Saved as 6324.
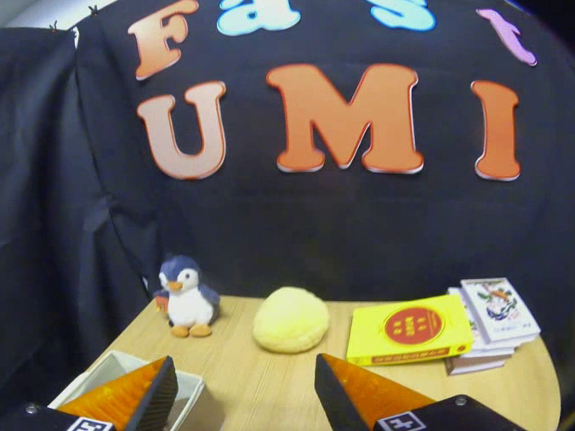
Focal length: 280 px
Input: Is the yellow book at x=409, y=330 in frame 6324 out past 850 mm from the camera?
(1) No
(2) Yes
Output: 1
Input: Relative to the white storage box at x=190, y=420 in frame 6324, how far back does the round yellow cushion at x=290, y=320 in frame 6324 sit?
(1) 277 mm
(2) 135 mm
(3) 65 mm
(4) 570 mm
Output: 1
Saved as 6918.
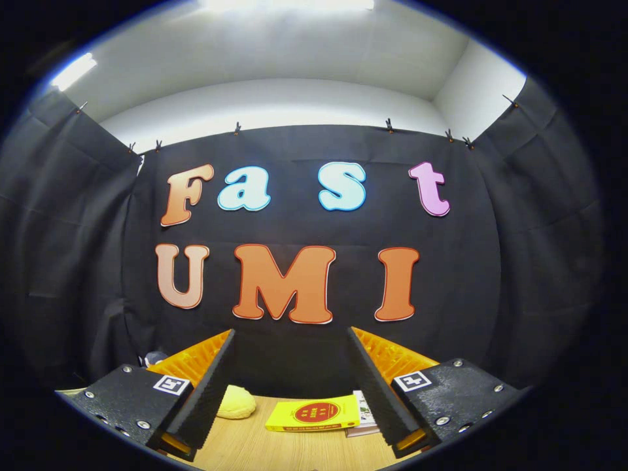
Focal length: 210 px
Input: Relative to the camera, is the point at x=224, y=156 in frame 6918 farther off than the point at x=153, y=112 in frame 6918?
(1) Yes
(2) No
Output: 2
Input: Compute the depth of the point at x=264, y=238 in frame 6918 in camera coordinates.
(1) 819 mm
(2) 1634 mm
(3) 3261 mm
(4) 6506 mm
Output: 1
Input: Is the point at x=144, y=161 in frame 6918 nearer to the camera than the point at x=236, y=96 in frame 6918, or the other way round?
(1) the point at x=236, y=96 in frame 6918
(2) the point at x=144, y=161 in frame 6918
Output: 2
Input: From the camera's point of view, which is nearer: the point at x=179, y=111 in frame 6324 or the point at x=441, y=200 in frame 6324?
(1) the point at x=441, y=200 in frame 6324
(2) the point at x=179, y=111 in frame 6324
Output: 1
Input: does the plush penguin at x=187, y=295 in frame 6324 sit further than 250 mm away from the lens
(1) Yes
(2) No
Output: 1
